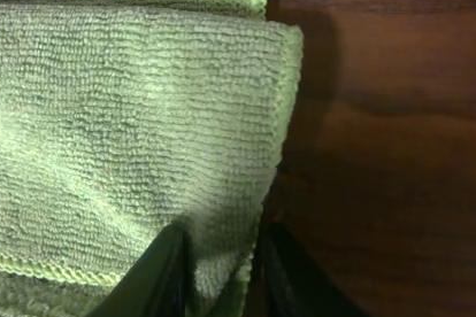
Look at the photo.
Prompt: Tell me the horizontal and vertical moves to align the end effector with the green cloth at pixel <73, 107>.
Response: left: 3.9 centimetres, up: 3.2 centimetres

Prompt: how much further forward from the gripper tips to the green cloth at pixel <73, 107>
Response: 2.0 centimetres

